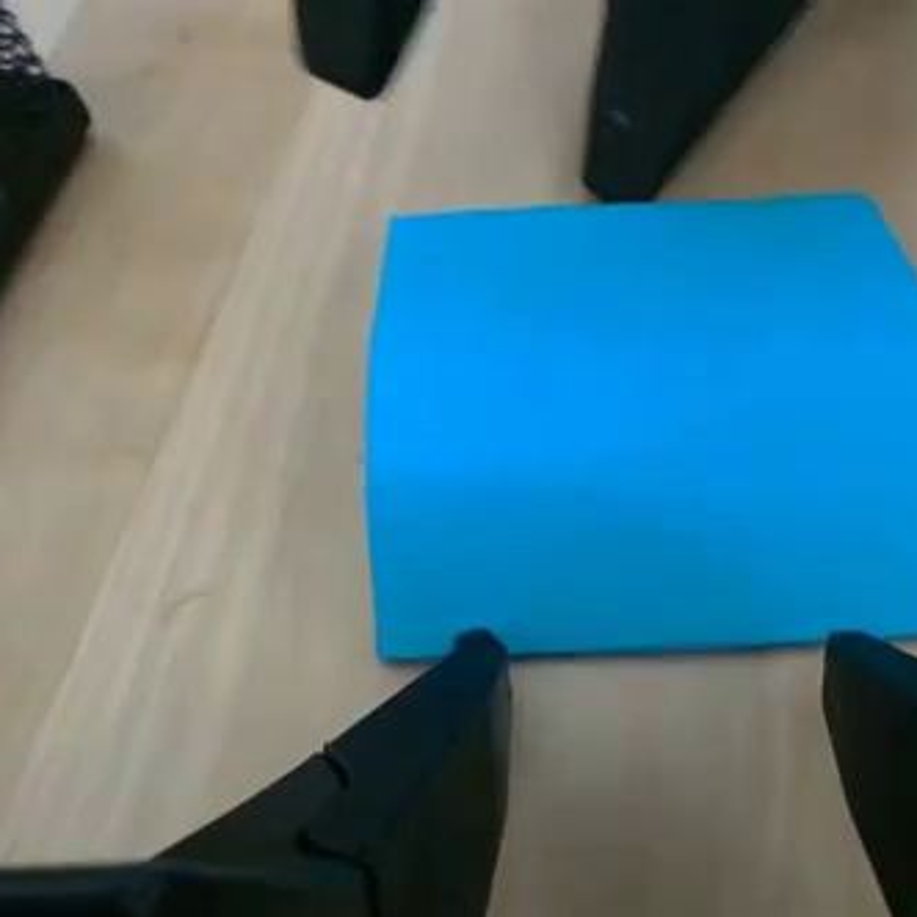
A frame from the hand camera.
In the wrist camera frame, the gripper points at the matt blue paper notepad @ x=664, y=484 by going up.
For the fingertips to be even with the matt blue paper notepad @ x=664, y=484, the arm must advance 0.4 inches.
